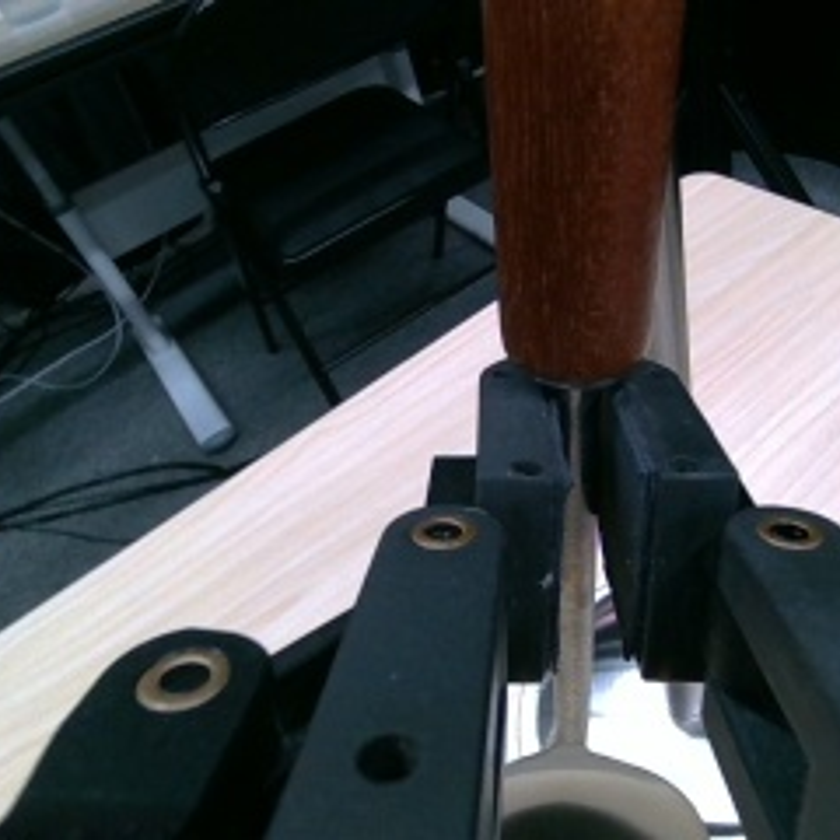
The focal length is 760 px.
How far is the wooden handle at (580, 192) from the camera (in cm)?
8.6
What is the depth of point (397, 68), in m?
1.619
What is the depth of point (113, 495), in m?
1.421
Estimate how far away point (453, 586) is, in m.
0.067
